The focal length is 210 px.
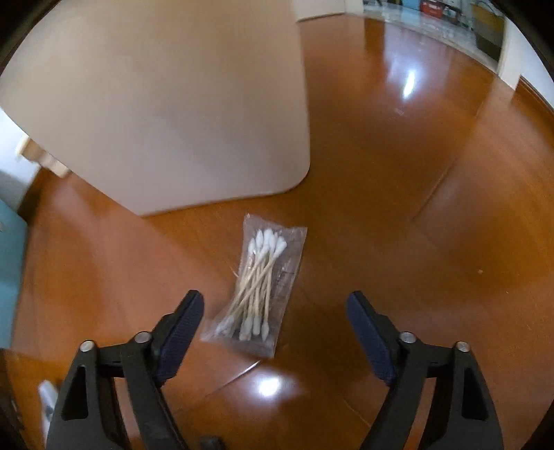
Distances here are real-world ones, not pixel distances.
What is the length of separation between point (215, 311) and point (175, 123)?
0.117 m

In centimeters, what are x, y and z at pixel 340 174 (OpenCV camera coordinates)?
(5.0, -4.8, 15.4)

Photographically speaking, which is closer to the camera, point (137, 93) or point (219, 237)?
point (137, 93)

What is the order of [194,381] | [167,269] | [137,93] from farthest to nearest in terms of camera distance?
[167,269] → [194,381] → [137,93]

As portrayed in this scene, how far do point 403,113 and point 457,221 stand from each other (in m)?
0.133

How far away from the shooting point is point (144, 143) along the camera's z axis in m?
0.100

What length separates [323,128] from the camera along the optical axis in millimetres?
177

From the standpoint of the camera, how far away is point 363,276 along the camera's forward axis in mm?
123

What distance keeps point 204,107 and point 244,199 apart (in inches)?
3.29

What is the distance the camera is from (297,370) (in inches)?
4.30

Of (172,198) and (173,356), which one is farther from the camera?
(172,198)

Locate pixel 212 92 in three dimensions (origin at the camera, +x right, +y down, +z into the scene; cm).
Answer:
(-2.8, -6.6, 7.8)

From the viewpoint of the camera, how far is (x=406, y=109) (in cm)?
17.3

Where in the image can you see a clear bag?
(255, 287)

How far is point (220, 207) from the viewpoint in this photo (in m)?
0.163

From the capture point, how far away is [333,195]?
14.8cm

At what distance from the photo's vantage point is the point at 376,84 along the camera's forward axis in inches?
7.82

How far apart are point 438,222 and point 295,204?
110 mm
